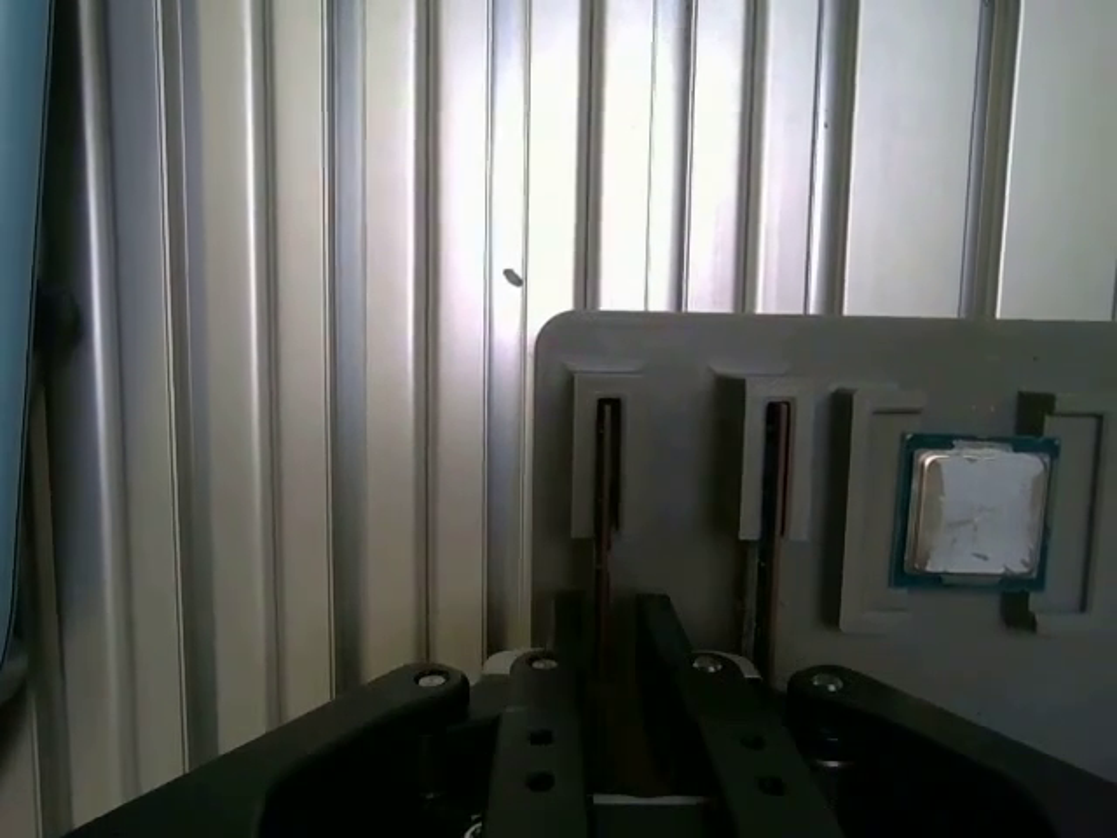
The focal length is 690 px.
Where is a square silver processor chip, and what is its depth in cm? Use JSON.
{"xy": [979, 496], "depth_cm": 15.8}
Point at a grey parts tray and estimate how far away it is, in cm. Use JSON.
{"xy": [1014, 655], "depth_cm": 17.3}
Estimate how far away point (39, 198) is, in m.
0.146
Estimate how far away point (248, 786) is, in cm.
8.0
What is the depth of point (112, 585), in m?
0.178
